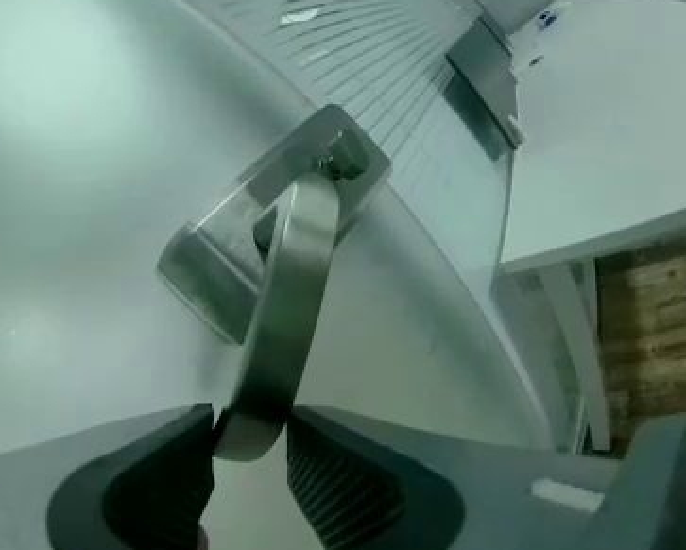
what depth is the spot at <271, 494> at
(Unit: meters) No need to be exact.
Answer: Roughly 0.18 m.
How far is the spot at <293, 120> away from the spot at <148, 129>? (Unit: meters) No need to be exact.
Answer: Roughly 0.13 m.
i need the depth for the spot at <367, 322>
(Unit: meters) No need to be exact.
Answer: Roughly 0.27 m.
